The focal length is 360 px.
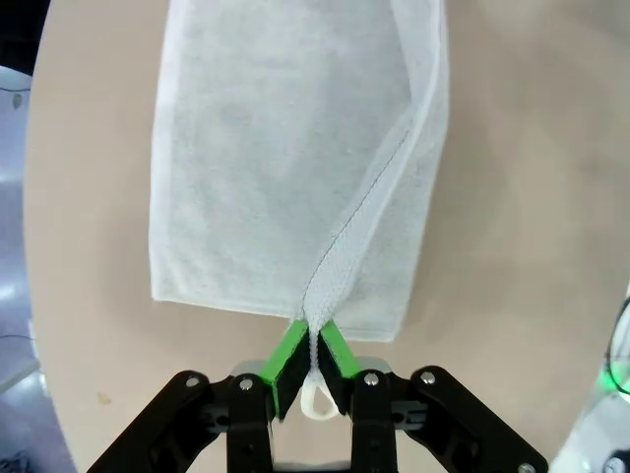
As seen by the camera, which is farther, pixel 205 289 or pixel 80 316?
pixel 80 316

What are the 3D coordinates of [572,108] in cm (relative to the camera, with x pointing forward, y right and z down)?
(21.1, 20.0, -10.4)

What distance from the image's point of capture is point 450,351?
260 millimetres

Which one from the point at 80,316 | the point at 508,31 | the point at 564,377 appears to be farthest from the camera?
the point at 80,316

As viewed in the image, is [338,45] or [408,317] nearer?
[338,45]

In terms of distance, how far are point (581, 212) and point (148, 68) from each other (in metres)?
0.367

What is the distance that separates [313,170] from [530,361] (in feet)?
0.777

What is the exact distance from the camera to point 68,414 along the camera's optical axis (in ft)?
1.122

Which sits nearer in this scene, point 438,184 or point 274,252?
point 438,184

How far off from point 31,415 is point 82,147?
2427 millimetres

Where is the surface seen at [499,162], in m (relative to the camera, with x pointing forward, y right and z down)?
(0.229, 0.133, -0.058)

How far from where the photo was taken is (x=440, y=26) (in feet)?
0.701

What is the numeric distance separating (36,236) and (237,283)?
0.236 metres

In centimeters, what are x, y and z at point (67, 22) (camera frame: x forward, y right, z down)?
(24.8, -25.0, -22.4)

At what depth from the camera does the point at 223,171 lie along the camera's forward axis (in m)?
0.256

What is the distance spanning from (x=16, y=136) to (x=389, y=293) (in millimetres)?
1909

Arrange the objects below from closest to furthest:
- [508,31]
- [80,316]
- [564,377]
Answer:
[508,31] → [564,377] → [80,316]

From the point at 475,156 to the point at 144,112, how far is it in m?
0.258

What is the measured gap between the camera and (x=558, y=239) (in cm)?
23.2

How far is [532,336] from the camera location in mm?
249

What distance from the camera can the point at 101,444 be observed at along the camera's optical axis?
343 mm

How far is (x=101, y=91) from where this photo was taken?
0.842ft

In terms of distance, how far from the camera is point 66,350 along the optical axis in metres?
0.318
